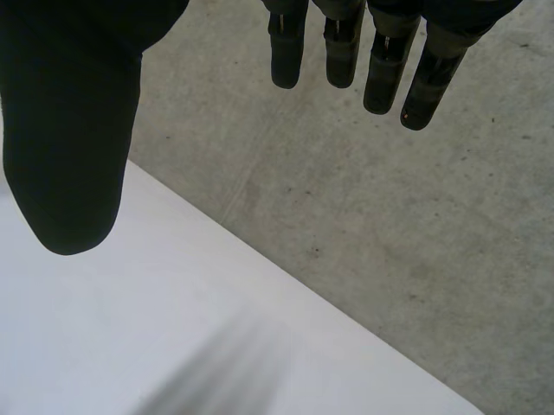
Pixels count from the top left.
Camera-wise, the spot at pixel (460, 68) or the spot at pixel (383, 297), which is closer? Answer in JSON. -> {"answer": "spot at pixel (460, 68)"}
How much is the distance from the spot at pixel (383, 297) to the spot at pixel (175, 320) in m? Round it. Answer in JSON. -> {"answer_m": 0.42}
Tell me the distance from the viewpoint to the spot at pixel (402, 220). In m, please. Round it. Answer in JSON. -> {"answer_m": 0.64}
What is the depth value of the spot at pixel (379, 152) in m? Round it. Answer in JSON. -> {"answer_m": 0.64}
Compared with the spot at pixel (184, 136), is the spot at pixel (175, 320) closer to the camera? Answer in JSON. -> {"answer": true}
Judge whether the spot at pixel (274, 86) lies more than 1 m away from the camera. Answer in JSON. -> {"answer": false}
